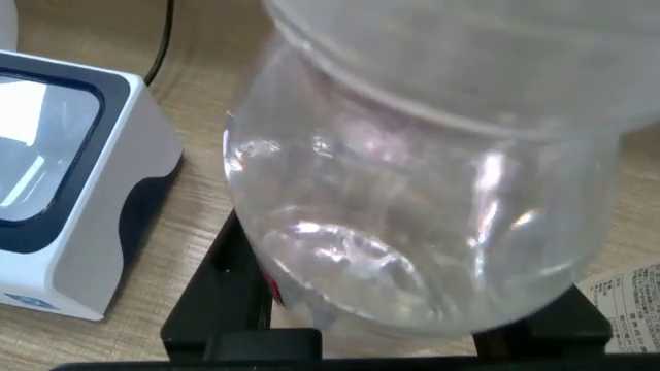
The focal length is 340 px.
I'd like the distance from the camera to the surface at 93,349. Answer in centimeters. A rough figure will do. around 15 cm
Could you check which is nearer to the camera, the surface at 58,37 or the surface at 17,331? the surface at 17,331
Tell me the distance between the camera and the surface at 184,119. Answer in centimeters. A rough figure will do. around 22 cm
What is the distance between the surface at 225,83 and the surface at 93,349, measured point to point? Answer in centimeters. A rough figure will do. around 18 cm
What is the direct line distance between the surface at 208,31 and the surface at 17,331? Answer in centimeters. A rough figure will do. around 23 cm
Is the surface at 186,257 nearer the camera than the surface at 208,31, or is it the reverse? the surface at 186,257
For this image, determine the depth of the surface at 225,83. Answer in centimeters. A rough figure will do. around 24 cm
